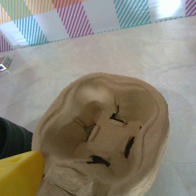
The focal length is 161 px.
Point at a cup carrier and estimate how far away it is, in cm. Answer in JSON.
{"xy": [106, 134], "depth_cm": 16.7}
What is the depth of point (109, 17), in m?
0.447
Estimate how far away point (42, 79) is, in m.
0.363
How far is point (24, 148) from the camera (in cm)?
19.6
